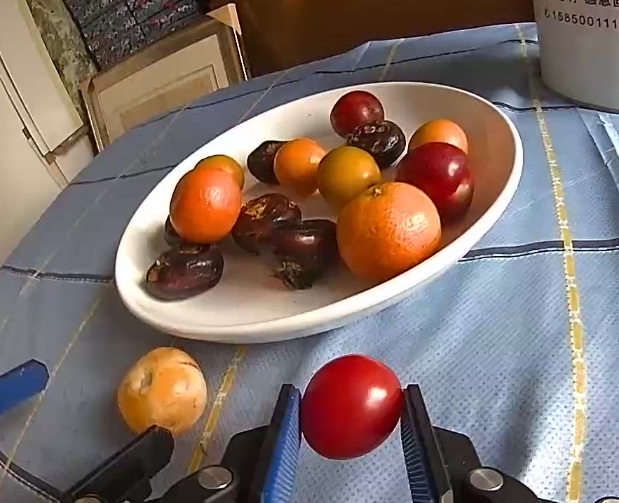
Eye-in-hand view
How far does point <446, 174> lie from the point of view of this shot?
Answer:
around 19.6cm
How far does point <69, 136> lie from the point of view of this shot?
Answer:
around 134.6cm
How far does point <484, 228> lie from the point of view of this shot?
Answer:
around 16.6cm
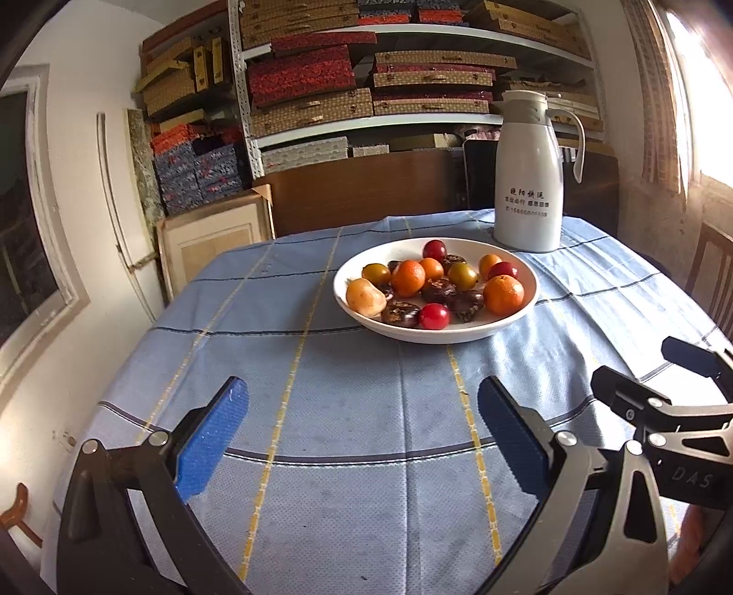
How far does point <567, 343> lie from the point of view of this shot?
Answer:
around 24.1cm
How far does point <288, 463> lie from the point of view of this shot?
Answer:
around 18.5cm
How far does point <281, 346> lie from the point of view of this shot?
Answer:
around 31.3cm
